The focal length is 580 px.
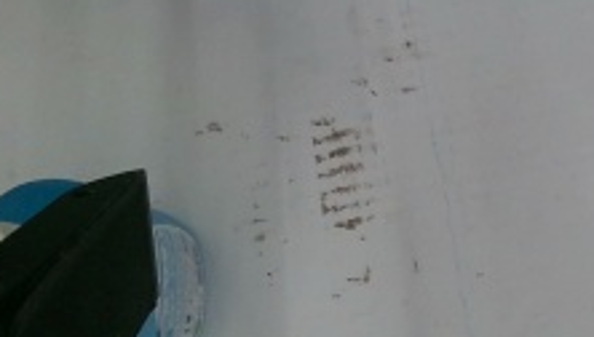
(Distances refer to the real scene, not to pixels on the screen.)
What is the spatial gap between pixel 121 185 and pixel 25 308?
28mm

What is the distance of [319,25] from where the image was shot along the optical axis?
0.383 m

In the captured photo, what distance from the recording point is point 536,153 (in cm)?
36.0

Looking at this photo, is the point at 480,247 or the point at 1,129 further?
the point at 1,129

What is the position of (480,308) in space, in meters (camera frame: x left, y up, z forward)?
(-0.111, -0.084, 0.341)

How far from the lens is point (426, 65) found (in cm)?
37.5

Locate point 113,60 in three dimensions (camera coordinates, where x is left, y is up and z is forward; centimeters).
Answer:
(11.5, 6.9, 38.2)

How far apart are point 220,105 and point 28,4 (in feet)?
0.470

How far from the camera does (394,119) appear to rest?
1.206 feet

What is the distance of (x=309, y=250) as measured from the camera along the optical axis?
35.2cm

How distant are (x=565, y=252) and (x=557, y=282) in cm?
1.9

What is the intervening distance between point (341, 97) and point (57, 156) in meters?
0.178

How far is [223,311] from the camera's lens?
1.138 feet

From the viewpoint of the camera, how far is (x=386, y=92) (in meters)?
0.372

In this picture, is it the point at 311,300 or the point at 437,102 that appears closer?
the point at 311,300

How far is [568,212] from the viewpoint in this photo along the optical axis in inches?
13.84

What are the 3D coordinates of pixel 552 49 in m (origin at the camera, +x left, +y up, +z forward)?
(-0.172, 0.080, 0.374)

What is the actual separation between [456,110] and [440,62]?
1.35 inches

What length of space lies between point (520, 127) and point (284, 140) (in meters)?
0.152

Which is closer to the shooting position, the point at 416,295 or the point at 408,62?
the point at 416,295

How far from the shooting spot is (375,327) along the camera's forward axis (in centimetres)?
34.1
